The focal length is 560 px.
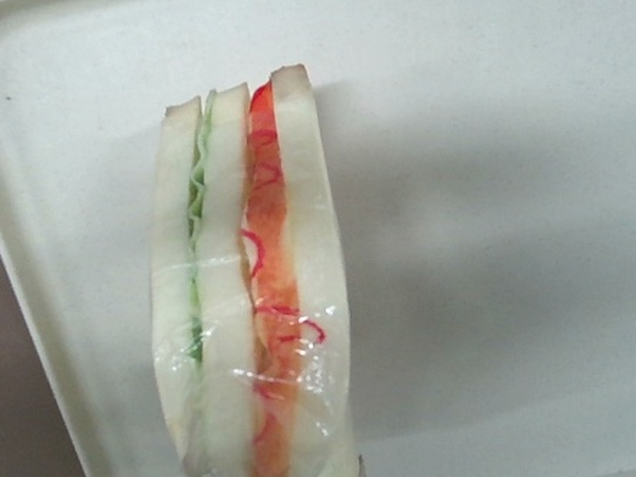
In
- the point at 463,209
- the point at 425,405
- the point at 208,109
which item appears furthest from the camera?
the point at 425,405

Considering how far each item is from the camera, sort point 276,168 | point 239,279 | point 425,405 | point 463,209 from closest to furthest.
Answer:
1. point 239,279
2. point 276,168
3. point 463,209
4. point 425,405

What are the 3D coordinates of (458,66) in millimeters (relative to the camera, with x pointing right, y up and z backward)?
(52, 63, -212)

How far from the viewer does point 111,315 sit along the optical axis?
0.227 m

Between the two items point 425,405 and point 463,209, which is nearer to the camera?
point 463,209

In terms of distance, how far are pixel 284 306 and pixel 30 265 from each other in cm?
13.7

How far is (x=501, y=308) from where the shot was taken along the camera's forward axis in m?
0.236

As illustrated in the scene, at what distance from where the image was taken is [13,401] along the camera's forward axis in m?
0.237

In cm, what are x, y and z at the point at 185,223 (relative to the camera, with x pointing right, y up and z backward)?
(-3.6, 0.4, -14.9)

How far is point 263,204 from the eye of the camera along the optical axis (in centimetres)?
14.9

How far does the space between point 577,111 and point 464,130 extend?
0.143ft

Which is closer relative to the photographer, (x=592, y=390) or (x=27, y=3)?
(x=27, y=3)

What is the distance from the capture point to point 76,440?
9.03 inches

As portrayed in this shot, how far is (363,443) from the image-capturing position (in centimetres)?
24.7

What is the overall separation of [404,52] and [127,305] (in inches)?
5.77

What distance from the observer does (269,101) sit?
0.567ft

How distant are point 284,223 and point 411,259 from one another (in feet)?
0.317

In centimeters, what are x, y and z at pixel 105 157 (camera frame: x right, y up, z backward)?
(-8.1, 3.1, -21.3)

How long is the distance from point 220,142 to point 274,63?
0.184 ft

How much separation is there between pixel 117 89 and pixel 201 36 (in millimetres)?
37

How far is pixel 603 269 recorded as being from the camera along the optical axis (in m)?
0.234

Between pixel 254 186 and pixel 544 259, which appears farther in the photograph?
pixel 544 259

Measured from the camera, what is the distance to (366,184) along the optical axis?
0.721 feet
